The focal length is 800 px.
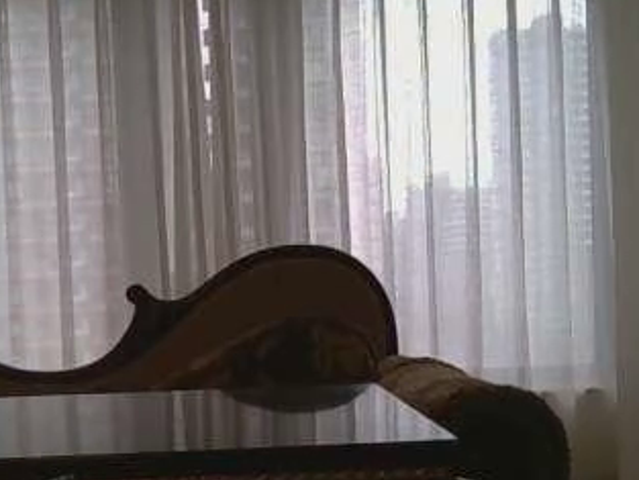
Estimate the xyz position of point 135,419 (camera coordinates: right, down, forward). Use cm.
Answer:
(-23.1, 22.6, 97.3)

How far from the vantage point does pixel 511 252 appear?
3.22m

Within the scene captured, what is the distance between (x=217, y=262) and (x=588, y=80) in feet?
5.31

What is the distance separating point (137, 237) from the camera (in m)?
3.01

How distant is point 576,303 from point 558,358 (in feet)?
0.75

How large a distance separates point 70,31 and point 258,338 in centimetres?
152.8

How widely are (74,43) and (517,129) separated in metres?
1.73

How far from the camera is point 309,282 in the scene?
2.47 m

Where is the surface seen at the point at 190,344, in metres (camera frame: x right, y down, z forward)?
(-0.393, 0.318, 2.401)

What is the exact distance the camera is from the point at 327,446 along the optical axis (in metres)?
0.85

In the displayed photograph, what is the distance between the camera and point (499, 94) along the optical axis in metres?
3.25

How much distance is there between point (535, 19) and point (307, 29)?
89.6 centimetres

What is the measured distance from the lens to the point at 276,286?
8.047ft

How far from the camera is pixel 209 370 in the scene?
220.7 centimetres

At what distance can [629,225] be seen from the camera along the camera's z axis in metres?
2.66

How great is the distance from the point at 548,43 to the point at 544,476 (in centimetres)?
209.7

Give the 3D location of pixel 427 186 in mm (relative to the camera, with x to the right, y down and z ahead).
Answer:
(410, -200, 3199)

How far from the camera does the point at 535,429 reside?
5.512ft
